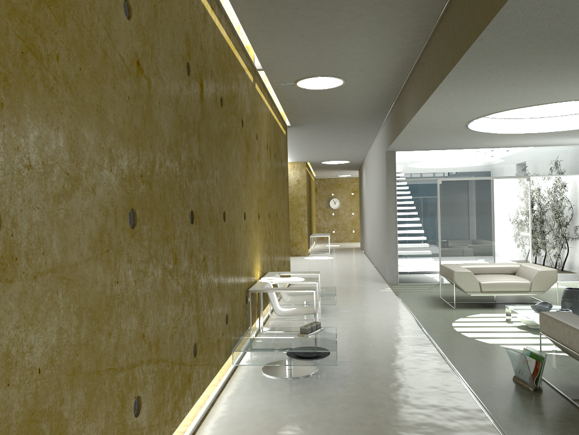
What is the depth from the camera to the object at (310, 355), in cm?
451.2
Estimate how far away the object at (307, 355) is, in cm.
451.2
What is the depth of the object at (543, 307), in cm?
601.7
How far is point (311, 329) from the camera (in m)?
4.817
